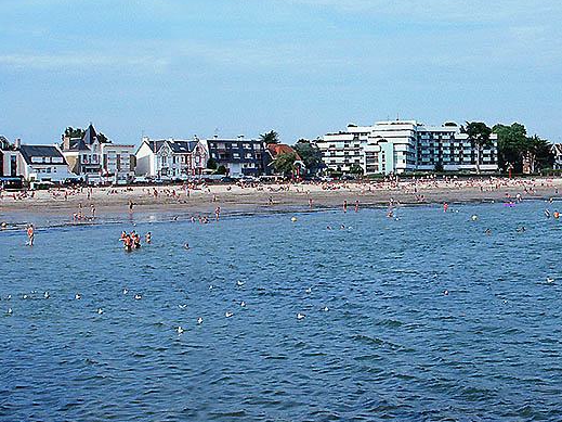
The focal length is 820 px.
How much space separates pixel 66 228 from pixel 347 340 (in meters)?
45.0

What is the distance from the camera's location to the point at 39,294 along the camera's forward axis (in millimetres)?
31772

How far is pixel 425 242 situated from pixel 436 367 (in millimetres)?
32512

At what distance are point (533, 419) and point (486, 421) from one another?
0.89 m

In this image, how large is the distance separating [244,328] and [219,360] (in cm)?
400

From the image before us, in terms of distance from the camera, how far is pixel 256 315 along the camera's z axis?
26944 mm

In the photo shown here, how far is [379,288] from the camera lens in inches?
1275

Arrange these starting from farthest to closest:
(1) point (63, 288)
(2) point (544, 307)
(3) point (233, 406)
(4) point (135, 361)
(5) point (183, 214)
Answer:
(5) point (183, 214)
(1) point (63, 288)
(2) point (544, 307)
(4) point (135, 361)
(3) point (233, 406)

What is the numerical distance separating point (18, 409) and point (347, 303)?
13756 mm

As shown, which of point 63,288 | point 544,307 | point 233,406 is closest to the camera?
point 233,406

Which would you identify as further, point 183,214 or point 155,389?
point 183,214

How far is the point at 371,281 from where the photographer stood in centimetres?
3415

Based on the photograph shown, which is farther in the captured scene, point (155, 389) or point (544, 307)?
point (544, 307)

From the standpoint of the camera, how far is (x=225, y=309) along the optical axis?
28178mm

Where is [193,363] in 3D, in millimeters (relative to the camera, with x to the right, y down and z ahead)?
(-2089, 3687, 20647)

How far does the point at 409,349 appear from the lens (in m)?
21.4

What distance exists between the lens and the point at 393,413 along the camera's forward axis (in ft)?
52.9

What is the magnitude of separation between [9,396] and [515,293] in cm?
1872

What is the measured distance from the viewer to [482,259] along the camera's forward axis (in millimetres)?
41288

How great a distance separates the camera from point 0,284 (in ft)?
113

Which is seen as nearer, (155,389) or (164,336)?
(155,389)

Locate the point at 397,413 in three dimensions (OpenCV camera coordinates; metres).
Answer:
(2.28, 3.91, 16.12)

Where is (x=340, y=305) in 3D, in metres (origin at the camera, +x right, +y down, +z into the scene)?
(2.07, 3.21, 28.39)
